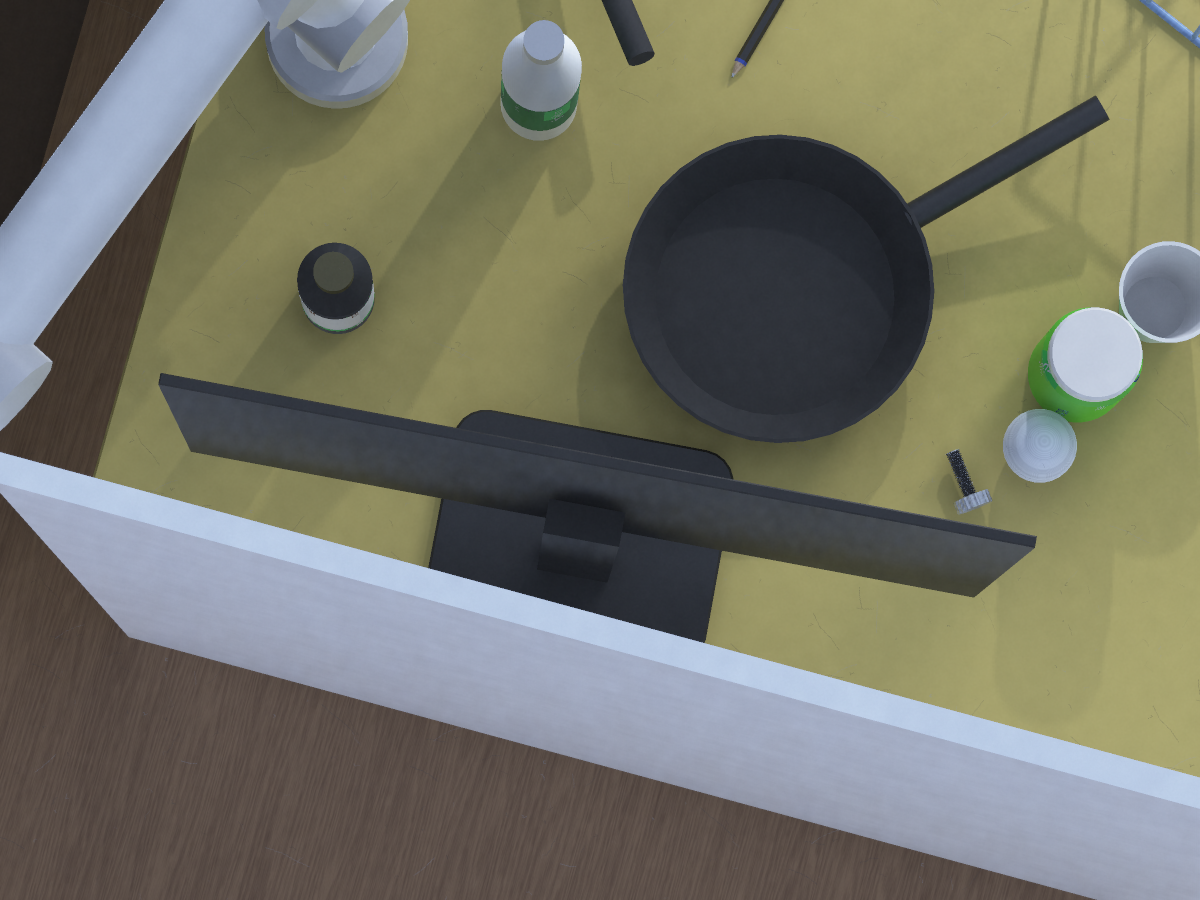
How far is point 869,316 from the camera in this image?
3.542m

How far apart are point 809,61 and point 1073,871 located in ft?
2.662

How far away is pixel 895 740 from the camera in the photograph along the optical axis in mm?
3116

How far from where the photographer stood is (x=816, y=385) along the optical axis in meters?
3.534

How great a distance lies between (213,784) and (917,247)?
105.9 cm

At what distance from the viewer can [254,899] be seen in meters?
4.234

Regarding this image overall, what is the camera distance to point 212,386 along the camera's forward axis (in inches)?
118.76

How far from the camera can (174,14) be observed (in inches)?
120.13

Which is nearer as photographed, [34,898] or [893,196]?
[893,196]

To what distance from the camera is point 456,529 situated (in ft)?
11.501

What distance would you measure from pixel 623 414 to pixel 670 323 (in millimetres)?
80

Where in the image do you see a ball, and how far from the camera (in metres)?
[1039,445], 3.480 metres

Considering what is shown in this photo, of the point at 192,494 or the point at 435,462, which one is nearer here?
the point at 435,462

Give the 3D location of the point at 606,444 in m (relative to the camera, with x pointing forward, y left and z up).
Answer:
(3.517, -0.005, 0.004)

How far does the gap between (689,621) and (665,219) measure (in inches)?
12.28

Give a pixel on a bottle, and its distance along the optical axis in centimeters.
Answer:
(336,288), 340.8 centimeters

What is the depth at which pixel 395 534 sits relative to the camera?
351.4 centimetres

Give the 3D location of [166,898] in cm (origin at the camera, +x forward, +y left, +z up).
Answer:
(423.2, 40.3, -41.7)
